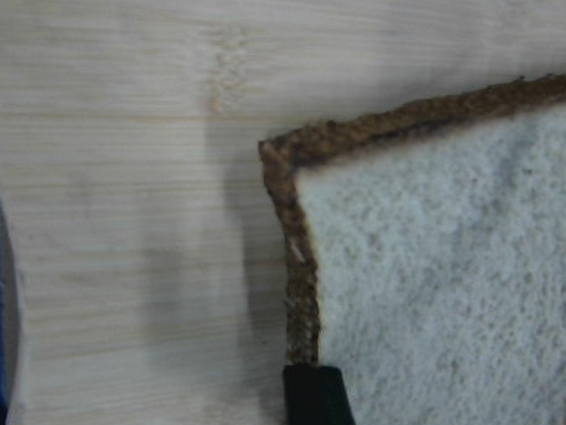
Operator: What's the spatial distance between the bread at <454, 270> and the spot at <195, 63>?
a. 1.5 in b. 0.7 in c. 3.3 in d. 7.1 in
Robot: c.
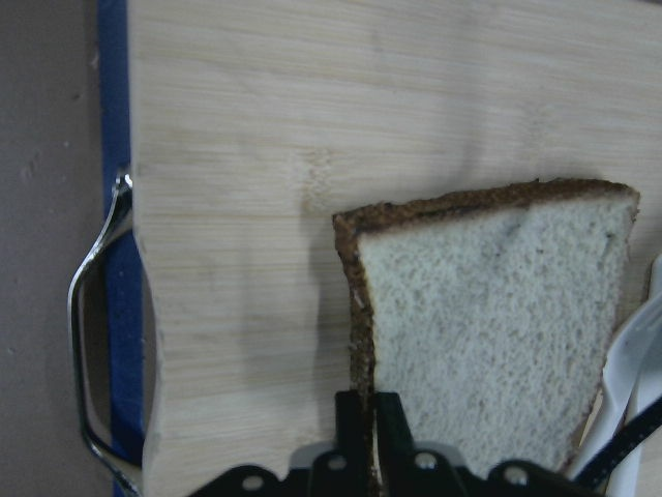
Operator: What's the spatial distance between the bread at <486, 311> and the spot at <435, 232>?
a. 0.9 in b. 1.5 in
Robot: b.
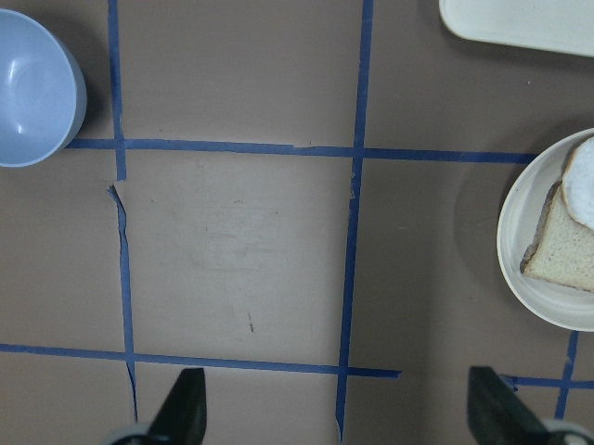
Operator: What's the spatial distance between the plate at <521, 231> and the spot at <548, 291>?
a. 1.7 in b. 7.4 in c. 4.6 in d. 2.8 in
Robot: d.
